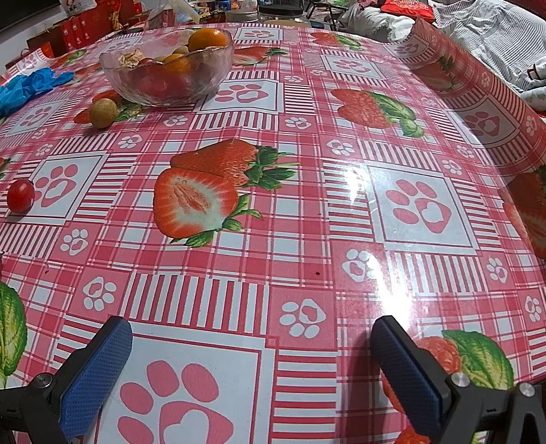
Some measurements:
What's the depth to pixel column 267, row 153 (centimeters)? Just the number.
18.3
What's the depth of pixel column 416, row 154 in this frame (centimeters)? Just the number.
19.8
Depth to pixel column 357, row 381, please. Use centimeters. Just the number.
9.8
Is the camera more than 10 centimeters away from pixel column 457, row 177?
yes
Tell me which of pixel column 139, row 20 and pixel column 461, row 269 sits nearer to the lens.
pixel column 461, row 269
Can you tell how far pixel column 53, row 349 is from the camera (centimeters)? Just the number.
9.2
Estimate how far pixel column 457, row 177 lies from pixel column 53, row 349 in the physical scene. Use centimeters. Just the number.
28.0
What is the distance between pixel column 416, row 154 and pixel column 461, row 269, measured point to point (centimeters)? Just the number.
10.1
